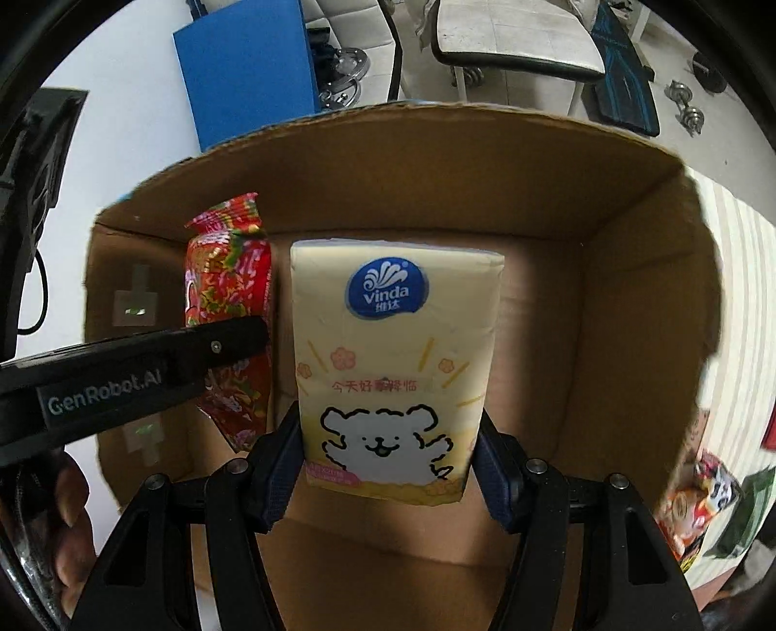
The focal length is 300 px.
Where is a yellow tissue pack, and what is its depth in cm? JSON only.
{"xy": [394, 325], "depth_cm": 7.8}
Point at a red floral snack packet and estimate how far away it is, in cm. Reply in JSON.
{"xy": [227, 259], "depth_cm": 11.5}
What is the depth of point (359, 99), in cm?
47.0
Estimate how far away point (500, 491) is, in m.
0.067
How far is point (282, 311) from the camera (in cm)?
18.6
